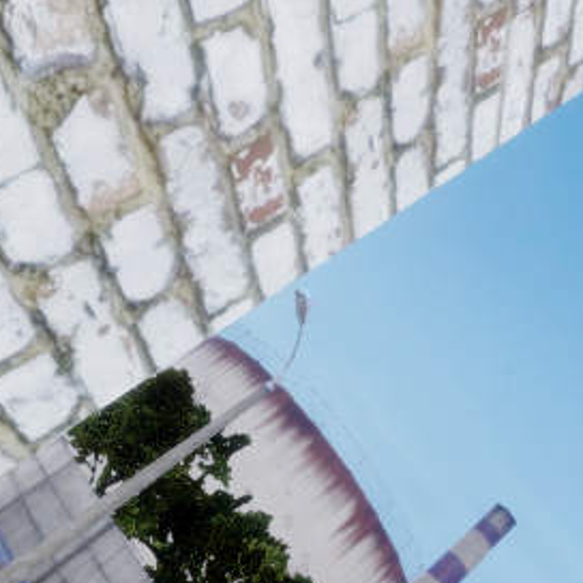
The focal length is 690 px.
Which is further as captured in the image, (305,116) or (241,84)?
(305,116)

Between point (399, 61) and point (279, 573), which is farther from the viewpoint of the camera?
point (279, 573)

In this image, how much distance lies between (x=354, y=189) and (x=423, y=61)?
1.93ft

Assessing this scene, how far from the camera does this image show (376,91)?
2623 mm

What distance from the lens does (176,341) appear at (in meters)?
2.68

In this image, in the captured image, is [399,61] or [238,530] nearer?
[399,61]

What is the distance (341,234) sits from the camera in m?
2.97

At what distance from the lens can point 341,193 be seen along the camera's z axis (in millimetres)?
2825

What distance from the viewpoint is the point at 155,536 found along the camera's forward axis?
23.9 m

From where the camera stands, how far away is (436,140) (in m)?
3.03

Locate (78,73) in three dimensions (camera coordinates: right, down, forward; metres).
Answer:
(-0.57, -0.60, 1.87)

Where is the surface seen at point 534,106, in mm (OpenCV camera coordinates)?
(1253, -959, 3403)

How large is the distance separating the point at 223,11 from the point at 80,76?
478mm

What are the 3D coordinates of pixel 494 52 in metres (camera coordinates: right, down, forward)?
(0.91, -1.07, 2.96)

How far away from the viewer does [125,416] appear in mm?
25616

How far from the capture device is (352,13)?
2.34 metres

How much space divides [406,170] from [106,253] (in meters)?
1.41

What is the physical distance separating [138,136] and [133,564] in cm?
2036

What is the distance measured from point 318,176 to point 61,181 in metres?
1.03

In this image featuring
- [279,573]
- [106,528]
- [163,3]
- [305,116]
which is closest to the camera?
[163,3]

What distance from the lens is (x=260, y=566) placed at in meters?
22.2

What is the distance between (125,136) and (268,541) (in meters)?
22.5

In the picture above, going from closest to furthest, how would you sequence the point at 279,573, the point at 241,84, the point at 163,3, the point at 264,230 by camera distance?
the point at 163,3 < the point at 241,84 < the point at 264,230 < the point at 279,573
